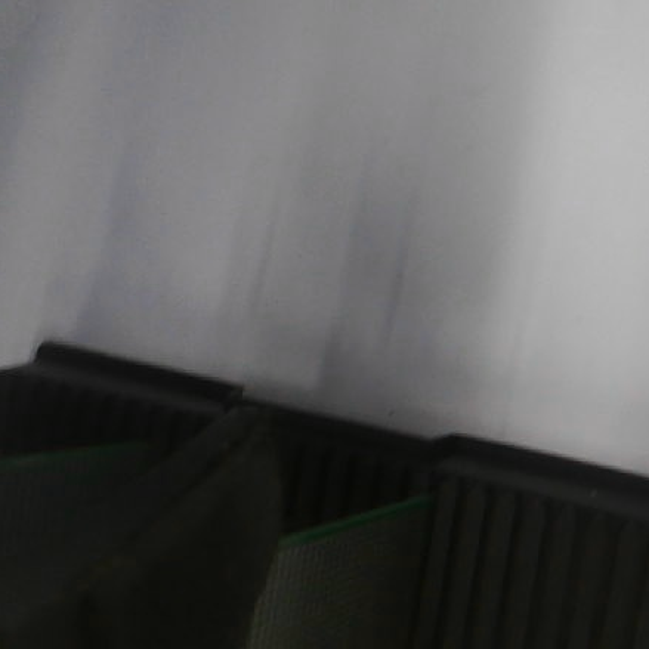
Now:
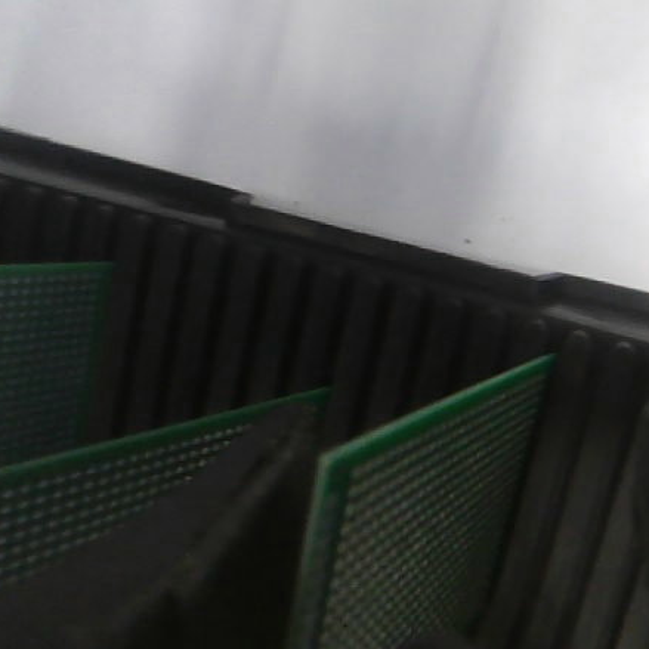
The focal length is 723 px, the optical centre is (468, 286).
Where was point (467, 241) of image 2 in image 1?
[390, 413]
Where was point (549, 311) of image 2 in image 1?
[433, 465]
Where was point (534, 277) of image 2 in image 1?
[430, 439]
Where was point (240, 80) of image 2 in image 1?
[237, 310]
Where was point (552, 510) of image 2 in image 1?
[436, 605]
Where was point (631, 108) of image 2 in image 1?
[494, 322]
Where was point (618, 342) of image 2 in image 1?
[473, 485]
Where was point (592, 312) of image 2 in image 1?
[467, 464]
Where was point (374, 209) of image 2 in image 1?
[327, 395]
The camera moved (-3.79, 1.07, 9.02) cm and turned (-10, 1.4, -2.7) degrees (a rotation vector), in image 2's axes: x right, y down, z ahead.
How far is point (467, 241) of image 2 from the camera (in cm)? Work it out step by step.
Same point in image 1: (390, 413)
Lens distortion: small
With the camera's turn undone = (390, 413) rotated by (10, -1.4, 2.7) degrees = (370, 282)
Shift in x = 370 - 467 = -97 px
Pixels from centre = 370 - 468 = -98 px
Depth = (focal length * move right - pixels from centre * move ahead) / shift = (723 * (-3.79) - (-98) * 9.02) / (-97) = (-2740.17 - (-883.96)) / (-97) = -1856.21 / (-97) = 19.1 cm
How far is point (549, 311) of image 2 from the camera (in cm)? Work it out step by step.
Same point in image 1: (433, 465)
Lens distortion: small
With the camera's turn undone = (433, 465) rotated by (10, -1.4, 2.7) degrees = (411, 333)
Shift in x = 411 - 549 = -138 px
Pixels from centre = 411 - 468 = -57 px
Depth = (focal length * move right - pixels from centre * move ahead) / shift = (723 * (-3.79) - (-57) * 9.02) / (-138) = (-2740.17 - (-514.14)) / (-138) = -2226.03 / (-138) = 16.1 cm
